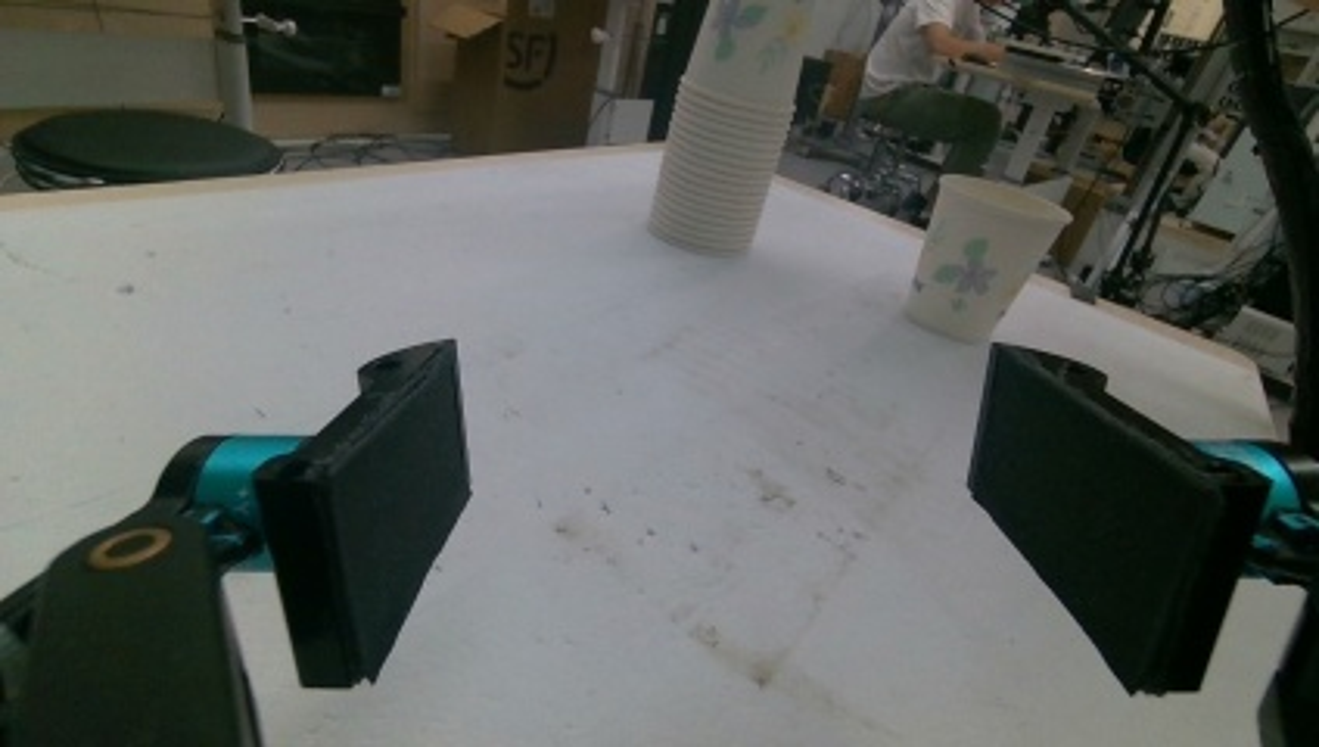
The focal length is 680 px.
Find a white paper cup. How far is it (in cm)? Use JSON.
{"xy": [997, 225], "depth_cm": 35.3}
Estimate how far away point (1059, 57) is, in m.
1.415
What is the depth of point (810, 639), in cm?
18.3
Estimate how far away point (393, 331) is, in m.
0.273
